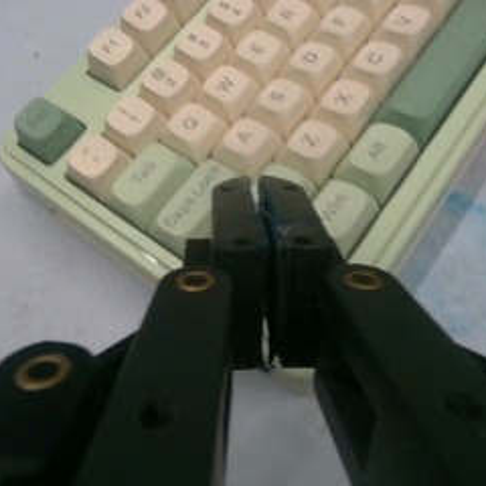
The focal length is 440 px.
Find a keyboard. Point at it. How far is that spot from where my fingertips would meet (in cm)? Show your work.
Where the fingertips would meet: at (250, 224), depth ≈ 10.8 cm
Keyboard: at (248, 92), depth ≈ 14.9 cm
Forward = object depth - fingertip depth = 14.9 - 10.8 = 4.1 cm
Right of the fingertips ≈ 0.1 cm
Down from the fingertips ≈ -4.7 cm
Straight-line distance = √(forward² + right² + down²) = √(4.1² + 0.1² + (-4.7)²) = 6.2 cm
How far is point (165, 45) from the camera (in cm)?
16.7
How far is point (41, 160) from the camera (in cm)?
15.6
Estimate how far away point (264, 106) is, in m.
0.14
